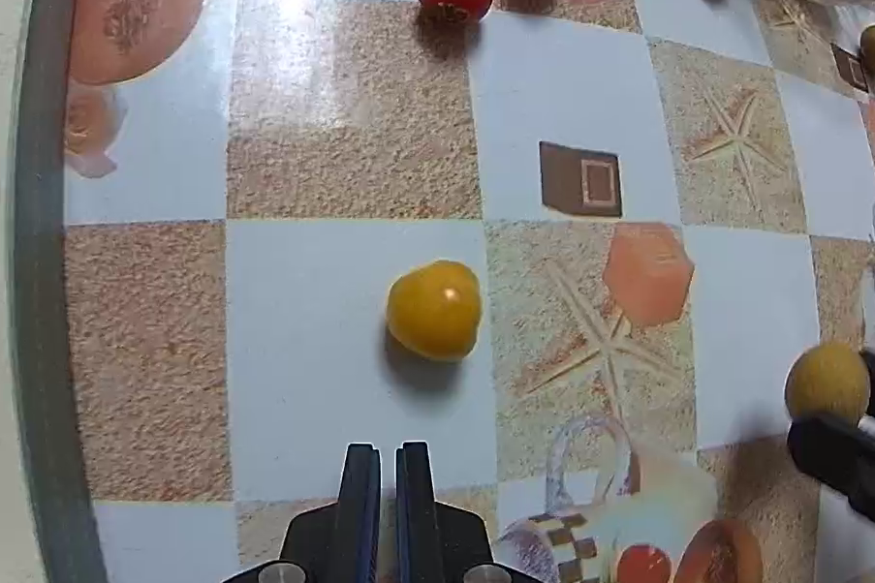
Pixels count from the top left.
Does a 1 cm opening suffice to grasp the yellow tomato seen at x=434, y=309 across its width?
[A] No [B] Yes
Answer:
[A]
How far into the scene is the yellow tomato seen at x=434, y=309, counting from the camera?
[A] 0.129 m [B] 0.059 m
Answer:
[A]
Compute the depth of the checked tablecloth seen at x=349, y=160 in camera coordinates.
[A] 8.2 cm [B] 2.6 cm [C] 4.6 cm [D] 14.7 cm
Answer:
[D]
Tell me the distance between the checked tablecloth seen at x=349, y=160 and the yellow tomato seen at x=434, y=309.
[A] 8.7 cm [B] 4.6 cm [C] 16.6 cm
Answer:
[B]
